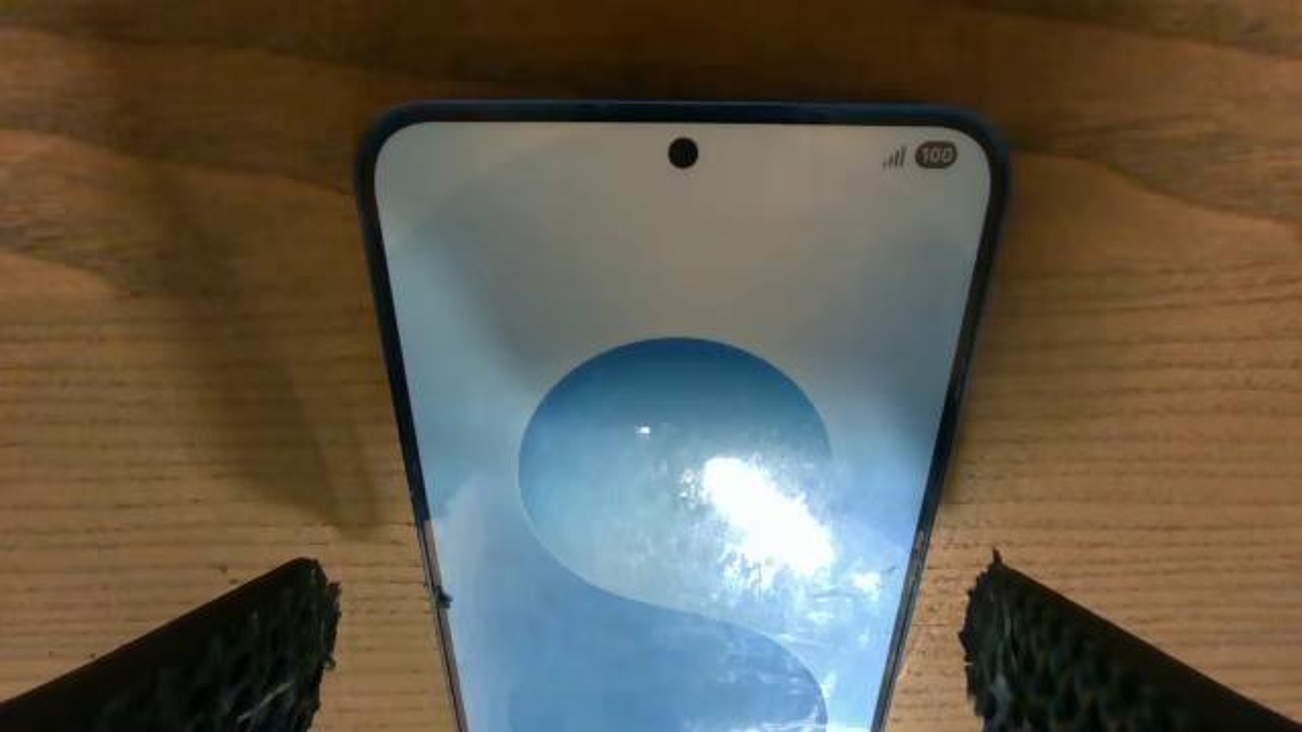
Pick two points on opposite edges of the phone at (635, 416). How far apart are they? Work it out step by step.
True size ≈ 7.7 cm
Opposite edges: (397, 416), (957, 416)
Size in pixels = 957 - 397 = 560 px
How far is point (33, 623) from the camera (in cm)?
11.3
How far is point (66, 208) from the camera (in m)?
0.084
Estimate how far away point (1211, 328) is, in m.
0.093
